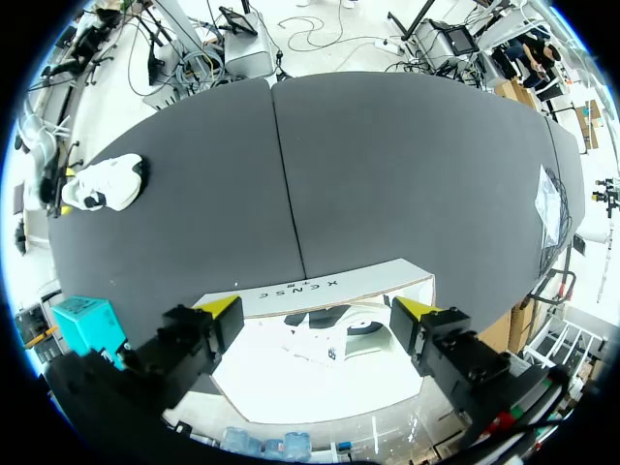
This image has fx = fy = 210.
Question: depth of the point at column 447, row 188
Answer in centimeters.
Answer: 33.8 centimeters

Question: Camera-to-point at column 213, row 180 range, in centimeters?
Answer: 31.5 centimeters

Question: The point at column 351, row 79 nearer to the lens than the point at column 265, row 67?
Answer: yes

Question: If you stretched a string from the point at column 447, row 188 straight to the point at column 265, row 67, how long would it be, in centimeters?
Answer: 104.0 centimeters

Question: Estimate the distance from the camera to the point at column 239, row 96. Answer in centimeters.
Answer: 30.1 centimeters

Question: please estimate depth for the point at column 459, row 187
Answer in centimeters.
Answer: 34.0 centimeters

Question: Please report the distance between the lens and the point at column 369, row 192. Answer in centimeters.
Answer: 33.1 centimeters

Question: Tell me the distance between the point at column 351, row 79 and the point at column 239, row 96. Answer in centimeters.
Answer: 21.1 centimeters

